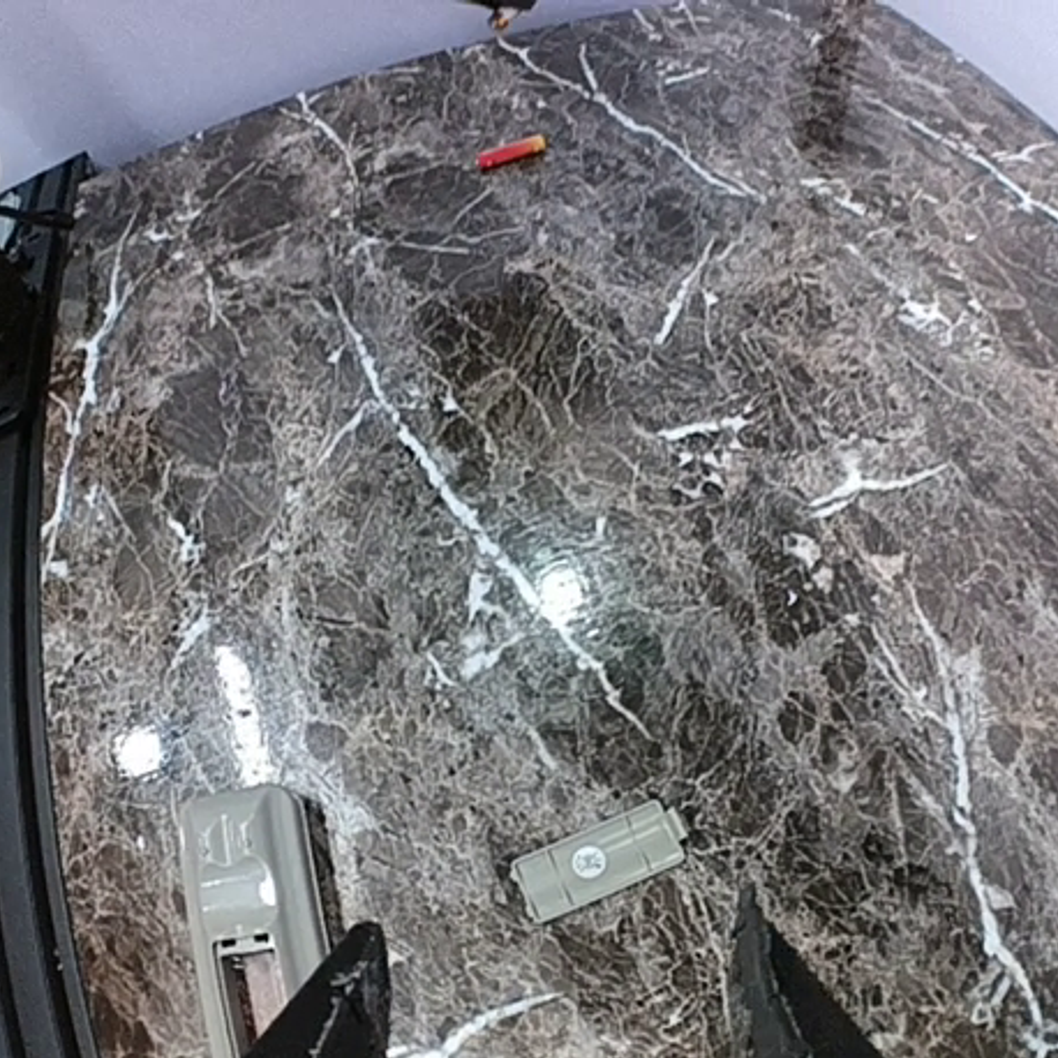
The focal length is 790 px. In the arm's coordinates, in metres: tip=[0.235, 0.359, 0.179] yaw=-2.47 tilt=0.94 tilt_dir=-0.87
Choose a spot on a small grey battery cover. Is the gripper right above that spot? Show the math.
Small grey battery cover: pixel (627, 848)
Going straight down, the gripper lands at: (583, 953)
Gap right in the image ≈ 0.016 m
Gap up in the image ≈ 0.036 m
Image right, in the arm's axes = (cos(yaw), sin(yaw)) = (cos(-2.47), sin(-2.47)) = (-0.783, -0.622)
Image up, in the arm's axes = (-sin(yaw), cos(yaw)) = (0.622, -0.783)
Move = gap right × image right + gap up × image up = 0.016 × (-0.783, -0.622) + 0.036 × (0.622, -0.783) = (0.010, -0.038) m
New position = tip + move = (0.235, 0.359) + (0.010, -0.038) = (0.245, 0.321) m
Distance to move = √(0.010² + (-0.038)²) = 0.039 m
Lined up (within 0.02 m)? 0.039 ≥ 0.02, so no
